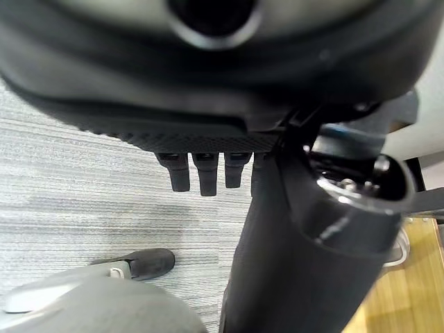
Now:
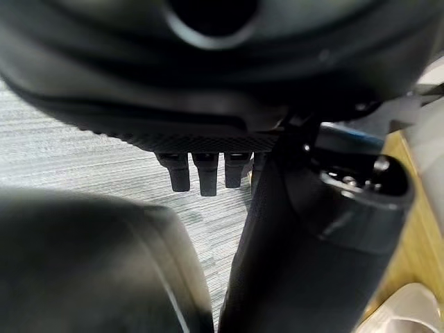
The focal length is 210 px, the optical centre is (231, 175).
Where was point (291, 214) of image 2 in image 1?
on the gripper
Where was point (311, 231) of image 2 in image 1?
on the gripper
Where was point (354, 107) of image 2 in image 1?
on the gripper
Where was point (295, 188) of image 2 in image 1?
on the gripper
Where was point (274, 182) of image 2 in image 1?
on the gripper
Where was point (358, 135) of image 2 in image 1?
on the gripper
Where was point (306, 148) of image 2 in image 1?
on the gripper
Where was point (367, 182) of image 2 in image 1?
on the gripper
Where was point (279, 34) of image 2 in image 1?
on the gripper
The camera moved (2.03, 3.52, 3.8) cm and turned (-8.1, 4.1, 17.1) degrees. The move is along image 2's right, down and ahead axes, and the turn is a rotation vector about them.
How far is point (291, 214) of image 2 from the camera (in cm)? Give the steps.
Same point in image 1: it moves with the camera, so can't triangulate
Estimated depth ≈ 5.2 cm
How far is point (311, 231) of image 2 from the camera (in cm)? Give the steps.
Same point in image 1: it moves with the camera, so can't triangulate
Estimated depth ≈ 4.9 cm
